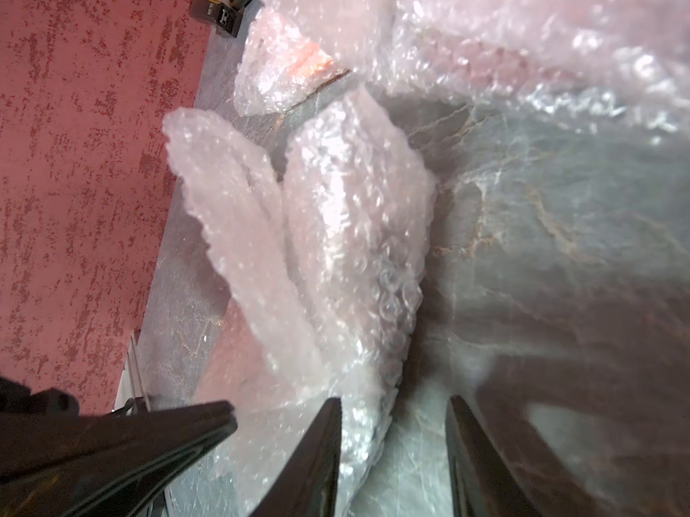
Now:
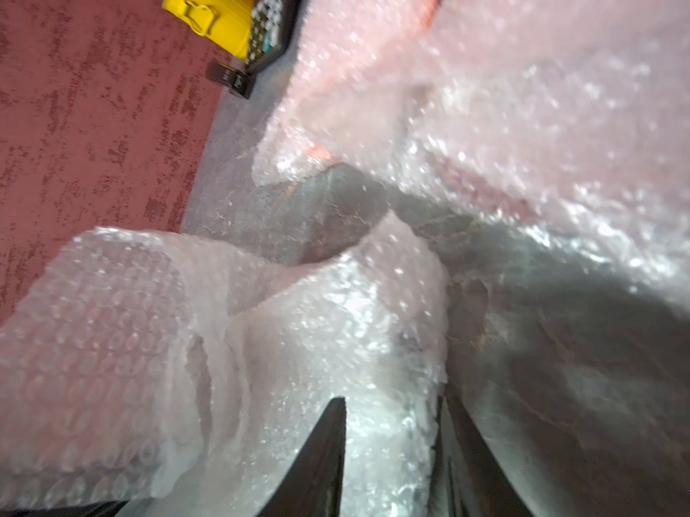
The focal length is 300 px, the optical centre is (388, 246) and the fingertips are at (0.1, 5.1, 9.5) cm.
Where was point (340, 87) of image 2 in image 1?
out of view
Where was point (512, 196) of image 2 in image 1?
[508, 48]
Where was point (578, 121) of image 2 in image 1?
out of view
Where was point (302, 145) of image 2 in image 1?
[284, 60]
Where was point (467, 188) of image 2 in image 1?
[459, 64]
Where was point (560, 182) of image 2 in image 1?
[566, 4]
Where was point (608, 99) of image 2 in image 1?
out of view
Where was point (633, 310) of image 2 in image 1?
[647, 186]
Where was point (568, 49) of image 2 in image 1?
out of view
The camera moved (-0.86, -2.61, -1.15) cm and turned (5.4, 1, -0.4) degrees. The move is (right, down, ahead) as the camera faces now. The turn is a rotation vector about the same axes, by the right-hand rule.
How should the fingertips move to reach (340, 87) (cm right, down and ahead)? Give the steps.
Match in image 1: out of view, so can't triangulate
Depth ~ 17.9 cm
Right of the camera ~ -2.8 cm
Down from the camera ~ -8.9 cm
Offset = (right, down, depth) - fingertips = (-2.8, -8.9, 17.9) - (0.1, 5.1, 9.5) = (-2.9, -14.0, 8.4) cm
If I closed now, would that point be between the fingertips? no
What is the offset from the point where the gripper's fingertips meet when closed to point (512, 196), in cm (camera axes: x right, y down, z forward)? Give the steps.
Match in image 1: (508, 48)
Lens distortion: small
Without the rotation = (508, 48) rotated by (-5.4, -1, 0.4) degrees = (497, 88)
Disparity in y = 88 - 196 = -108 px
Pixels from centre = 88 - 246 = -158 px
Depth = (focal length * move down - pixels from centre * move ahead) / disparity = (300 * (-2.61) - (-158) * (-1.15)) / (-108) = (-783 - 181.7) / (-108) = -964.7 / (-108) = 8.9 cm
Right of the camera = (x - centre x) * depth / focal length = (512 - 388) * 8.9 / 300 = 3.7 cm
Down from the camera = (y - centre y) * depth / focal length = (196 - 246) * 8.9 / 300 = -1.5 cm
Offset = (right, down, depth) - fingertips = (3.7, -1.5, 8.9) - (0.1, 5.1, 9.5) = (3.6, -6.6, -0.6) cm
If I closed now, would that point be between the fingertips? no
